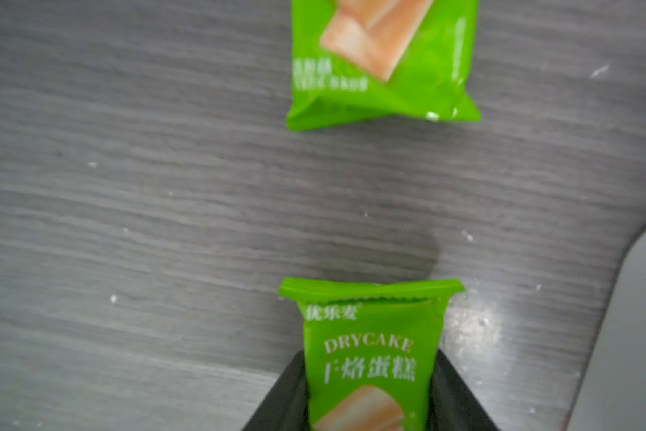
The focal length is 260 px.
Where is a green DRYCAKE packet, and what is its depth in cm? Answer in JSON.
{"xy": [383, 54], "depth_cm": 6.0}
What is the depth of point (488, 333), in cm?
9.0
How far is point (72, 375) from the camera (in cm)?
10.1
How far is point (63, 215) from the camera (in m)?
0.087
